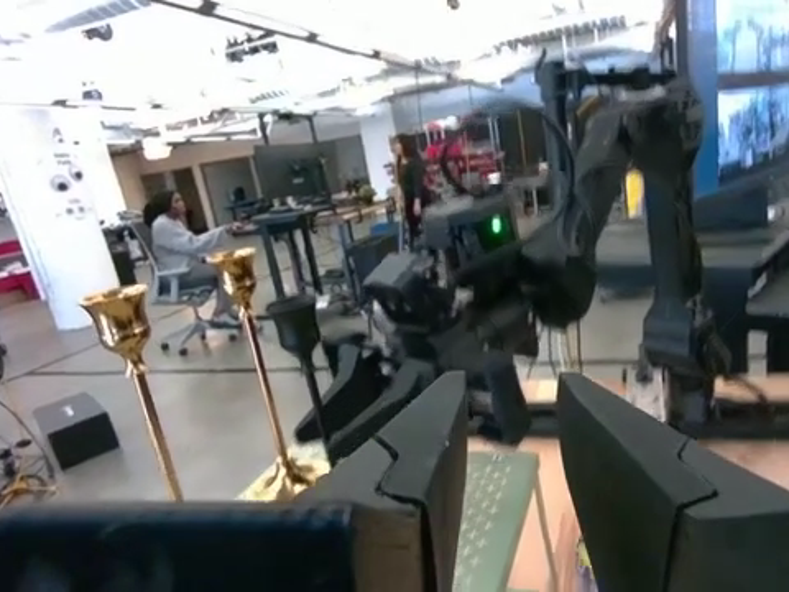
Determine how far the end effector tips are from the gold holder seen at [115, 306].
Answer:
Approx. 9.9 in
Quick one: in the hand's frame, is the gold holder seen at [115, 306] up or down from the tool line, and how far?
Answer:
1.6 in down
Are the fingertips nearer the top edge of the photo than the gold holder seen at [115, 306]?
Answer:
No
